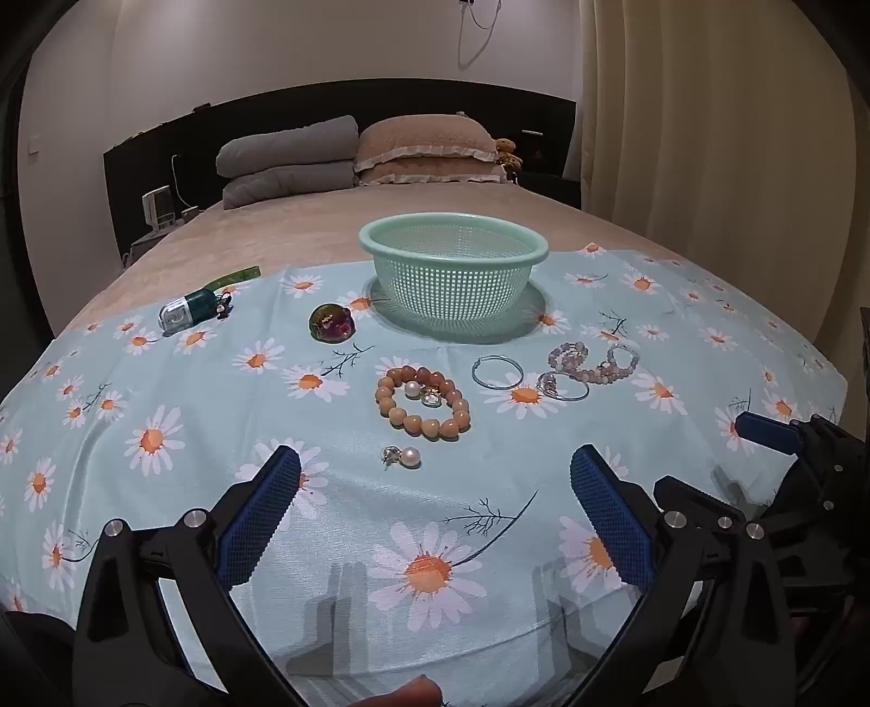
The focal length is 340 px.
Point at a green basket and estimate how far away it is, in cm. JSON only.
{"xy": [445, 266], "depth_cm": 27.3}
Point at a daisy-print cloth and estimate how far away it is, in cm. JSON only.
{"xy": [466, 570], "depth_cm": 14.9}
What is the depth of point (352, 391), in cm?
25.2
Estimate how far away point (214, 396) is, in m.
0.24
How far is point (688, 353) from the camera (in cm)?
30.2
